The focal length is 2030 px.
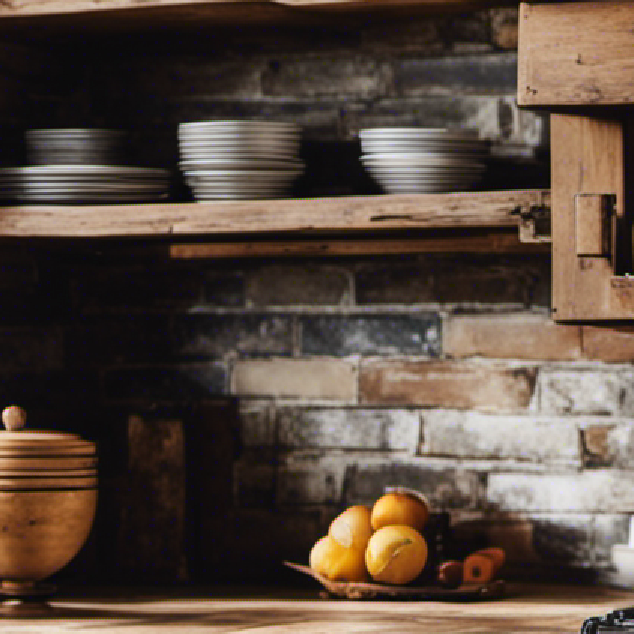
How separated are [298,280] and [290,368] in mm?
166

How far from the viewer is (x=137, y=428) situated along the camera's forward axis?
370cm

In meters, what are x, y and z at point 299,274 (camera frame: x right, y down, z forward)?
(-0.03, -0.08, 3.80)

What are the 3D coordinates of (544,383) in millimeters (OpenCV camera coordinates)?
(401, 117, 3619)

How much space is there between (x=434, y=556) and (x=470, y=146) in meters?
0.71

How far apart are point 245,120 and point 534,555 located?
0.93 meters

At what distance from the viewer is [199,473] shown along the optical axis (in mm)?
3780

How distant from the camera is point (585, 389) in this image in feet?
11.8

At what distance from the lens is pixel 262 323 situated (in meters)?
3.83

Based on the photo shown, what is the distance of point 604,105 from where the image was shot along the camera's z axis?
3141 millimetres

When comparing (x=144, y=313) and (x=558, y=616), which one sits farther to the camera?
(x=144, y=313)

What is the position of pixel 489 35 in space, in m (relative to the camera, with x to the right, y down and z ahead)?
(0.31, -0.51, 3.66)

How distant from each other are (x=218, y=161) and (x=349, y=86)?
0.38 metres

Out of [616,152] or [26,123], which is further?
[26,123]

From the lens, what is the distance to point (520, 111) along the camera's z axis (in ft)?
11.9

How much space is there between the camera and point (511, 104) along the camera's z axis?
11.9 feet

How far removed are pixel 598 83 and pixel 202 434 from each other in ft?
3.59

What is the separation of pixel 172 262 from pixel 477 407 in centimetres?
67

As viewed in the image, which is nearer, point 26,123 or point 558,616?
point 558,616

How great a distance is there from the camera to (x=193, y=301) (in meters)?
3.89

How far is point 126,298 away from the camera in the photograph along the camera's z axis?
3945 millimetres
